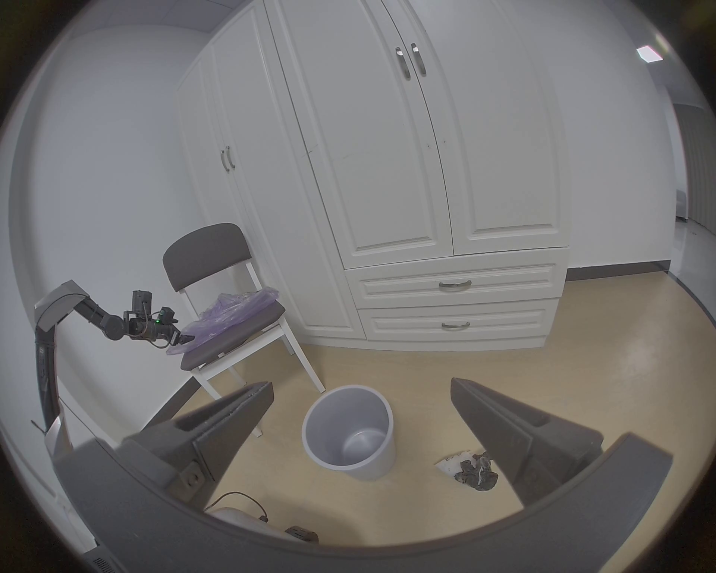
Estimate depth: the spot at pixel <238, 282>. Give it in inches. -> Approximately 41.2 inches.
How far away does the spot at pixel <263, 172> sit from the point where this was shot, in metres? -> About 0.647 metres from the camera.
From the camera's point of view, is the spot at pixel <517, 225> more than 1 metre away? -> No
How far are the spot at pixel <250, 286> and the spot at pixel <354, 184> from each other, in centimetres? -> Close to 81.6 centimetres.
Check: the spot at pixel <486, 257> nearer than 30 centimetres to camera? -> No
